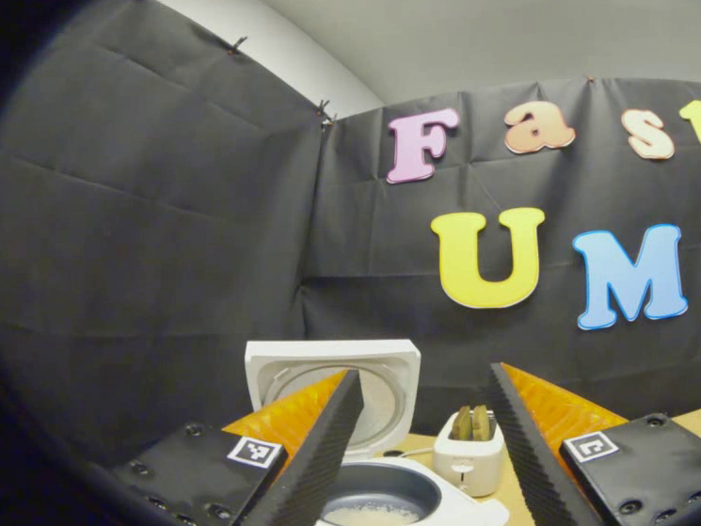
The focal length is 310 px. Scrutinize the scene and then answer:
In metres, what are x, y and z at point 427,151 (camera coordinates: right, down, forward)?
(0.274, -0.468, 1.016)

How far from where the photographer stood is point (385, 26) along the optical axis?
6.169 feet

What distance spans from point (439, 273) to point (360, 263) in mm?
288

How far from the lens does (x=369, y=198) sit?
3.590ft

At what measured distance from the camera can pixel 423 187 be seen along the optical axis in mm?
972

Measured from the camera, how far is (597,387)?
53.1cm

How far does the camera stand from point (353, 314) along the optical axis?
1.001m

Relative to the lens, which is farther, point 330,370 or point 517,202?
point 517,202

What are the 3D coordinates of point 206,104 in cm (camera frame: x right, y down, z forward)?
(-54.3, -59.0, 82.8)

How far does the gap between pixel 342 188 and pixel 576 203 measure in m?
0.868

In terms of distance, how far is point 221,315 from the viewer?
2.886 feet

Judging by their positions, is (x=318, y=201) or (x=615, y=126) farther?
(x=318, y=201)

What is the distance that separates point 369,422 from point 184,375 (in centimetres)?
60.6

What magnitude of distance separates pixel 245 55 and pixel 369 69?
2.128m

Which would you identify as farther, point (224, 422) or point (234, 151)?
point (234, 151)

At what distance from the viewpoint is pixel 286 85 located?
1.149 meters

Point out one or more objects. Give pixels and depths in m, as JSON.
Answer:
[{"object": "white toaster", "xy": [469, 456], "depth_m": 0.398}]

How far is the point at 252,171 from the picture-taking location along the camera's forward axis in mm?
1020
